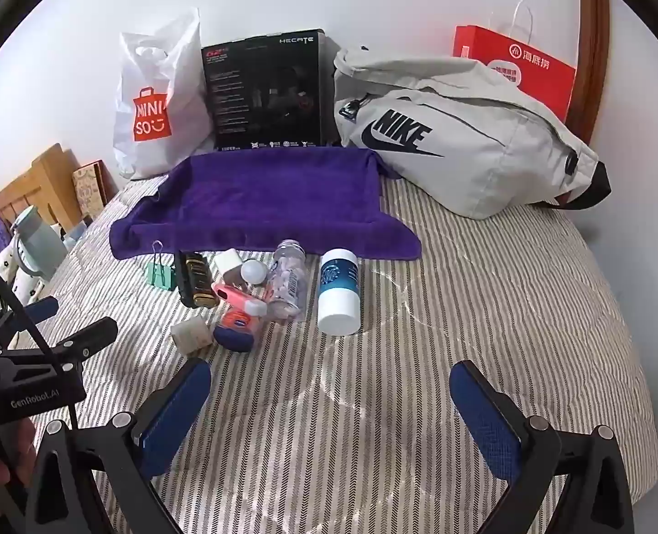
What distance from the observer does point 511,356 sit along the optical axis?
212 mm

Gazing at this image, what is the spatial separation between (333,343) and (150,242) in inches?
10.61

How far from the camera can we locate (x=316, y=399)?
198mm

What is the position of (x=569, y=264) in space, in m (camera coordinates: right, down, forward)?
(0.344, -0.008, 0.293)

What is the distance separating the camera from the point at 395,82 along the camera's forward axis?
354 millimetres

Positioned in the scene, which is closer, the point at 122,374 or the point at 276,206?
the point at 122,374

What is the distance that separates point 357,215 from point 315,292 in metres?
0.128

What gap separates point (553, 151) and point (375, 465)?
385 millimetres

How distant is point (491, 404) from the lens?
0.234 ft

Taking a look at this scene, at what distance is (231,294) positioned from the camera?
0.244 m

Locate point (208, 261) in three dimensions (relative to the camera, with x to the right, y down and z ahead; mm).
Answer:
(-141, -7, 308)

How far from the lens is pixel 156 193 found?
0.364m

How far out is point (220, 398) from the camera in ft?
0.647

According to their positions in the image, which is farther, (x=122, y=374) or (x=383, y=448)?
(x=122, y=374)

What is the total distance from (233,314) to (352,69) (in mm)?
370

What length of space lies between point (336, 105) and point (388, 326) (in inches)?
15.66

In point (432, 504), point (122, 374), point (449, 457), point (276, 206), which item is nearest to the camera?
point (432, 504)

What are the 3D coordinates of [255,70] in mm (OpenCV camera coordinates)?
(-125, -339, 384)

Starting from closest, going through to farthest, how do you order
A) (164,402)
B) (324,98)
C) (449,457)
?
(164,402) < (449,457) < (324,98)

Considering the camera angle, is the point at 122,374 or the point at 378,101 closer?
the point at 122,374

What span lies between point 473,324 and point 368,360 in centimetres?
11.0

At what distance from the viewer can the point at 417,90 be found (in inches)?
13.58

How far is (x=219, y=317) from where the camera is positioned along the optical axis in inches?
10.01
